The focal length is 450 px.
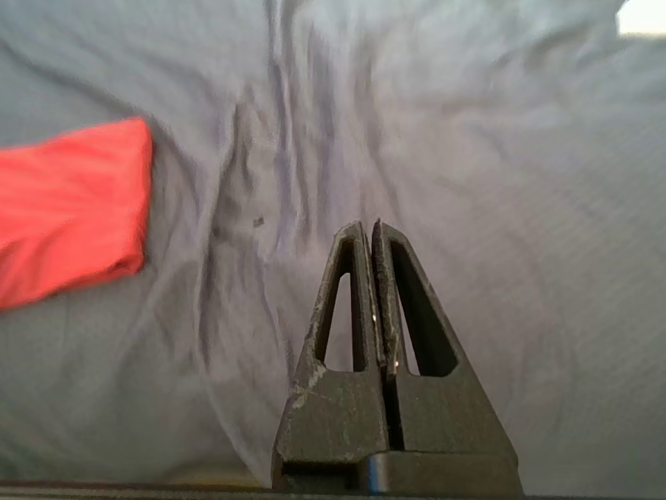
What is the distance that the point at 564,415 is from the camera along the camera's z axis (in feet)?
0.83

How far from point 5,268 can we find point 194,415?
0.17 metres

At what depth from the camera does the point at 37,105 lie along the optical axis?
0.44 metres

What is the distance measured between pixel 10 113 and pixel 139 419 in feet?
1.15

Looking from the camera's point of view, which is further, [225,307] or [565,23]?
[565,23]

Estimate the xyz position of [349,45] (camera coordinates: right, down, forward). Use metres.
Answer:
(0.016, -0.205, 0.448)

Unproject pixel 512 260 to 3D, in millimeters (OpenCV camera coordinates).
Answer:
(119, 7, 296)

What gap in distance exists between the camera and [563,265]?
0.968 ft

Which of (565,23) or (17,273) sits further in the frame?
(565,23)

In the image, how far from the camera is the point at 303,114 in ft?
1.29

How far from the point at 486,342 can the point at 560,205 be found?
123 millimetres

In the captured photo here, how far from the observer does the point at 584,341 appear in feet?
0.89

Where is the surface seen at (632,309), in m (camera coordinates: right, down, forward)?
(0.188, 0.037, 0.280)

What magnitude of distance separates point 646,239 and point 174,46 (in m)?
0.47

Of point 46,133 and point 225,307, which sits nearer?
point 225,307

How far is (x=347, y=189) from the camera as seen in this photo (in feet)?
1.13

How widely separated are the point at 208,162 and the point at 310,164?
0.276 ft

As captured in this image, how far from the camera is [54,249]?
31.3 centimetres

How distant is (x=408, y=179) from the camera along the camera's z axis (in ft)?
1.13

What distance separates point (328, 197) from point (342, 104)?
107mm

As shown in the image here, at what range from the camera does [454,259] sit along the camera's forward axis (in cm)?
29.9
